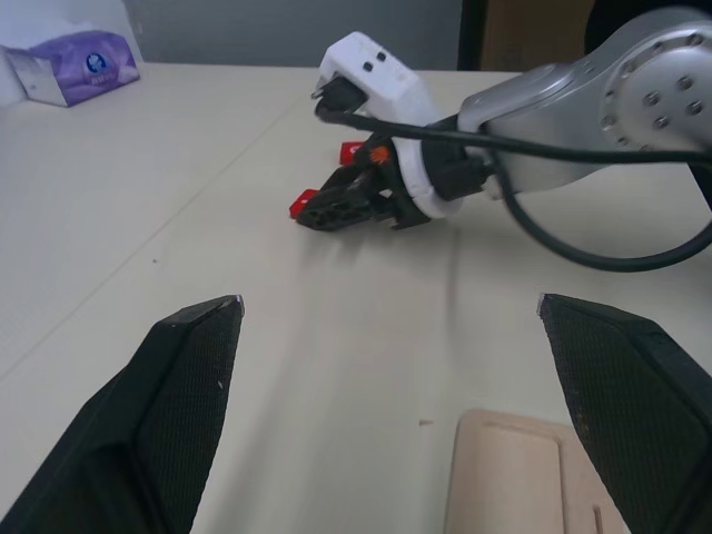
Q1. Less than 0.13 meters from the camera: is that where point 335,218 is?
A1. No

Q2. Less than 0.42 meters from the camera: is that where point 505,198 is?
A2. Yes

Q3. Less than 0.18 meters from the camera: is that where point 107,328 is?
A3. No

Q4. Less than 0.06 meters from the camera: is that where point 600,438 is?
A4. No

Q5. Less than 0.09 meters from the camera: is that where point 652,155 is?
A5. No

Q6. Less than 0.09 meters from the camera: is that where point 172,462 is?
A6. Yes

